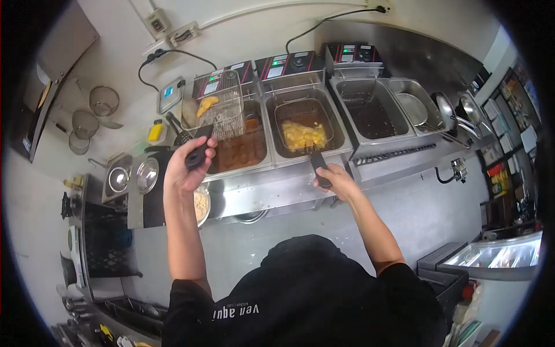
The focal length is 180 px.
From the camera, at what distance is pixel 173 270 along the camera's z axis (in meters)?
0.29

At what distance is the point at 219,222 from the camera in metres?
1.50

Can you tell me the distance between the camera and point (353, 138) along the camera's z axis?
55.9 centimetres

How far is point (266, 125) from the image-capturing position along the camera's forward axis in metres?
0.62

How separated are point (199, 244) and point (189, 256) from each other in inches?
1.52

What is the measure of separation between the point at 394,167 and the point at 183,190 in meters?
0.80

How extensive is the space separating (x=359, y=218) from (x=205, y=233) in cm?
146.8

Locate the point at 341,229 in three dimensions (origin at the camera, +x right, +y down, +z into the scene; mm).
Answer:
(523, 391, 1339)

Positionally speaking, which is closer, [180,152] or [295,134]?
[180,152]

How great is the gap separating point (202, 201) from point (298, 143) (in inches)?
18.25

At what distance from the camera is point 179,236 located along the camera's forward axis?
282 millimetres

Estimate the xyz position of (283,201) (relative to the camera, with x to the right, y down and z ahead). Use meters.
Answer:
(0.026, 0.081, 0.702)

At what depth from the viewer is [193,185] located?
0.29 metres

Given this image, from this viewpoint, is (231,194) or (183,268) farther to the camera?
(231,194)

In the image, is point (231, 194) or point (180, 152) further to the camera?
point (231, 194)

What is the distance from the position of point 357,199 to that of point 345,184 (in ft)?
0.15

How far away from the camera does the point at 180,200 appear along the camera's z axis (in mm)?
281

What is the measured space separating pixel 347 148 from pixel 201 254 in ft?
1.73

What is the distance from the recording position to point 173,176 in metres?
0.26

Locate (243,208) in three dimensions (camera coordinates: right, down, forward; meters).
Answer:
(-0.135, 0.109, 0.710)

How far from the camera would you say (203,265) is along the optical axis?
33.6cm
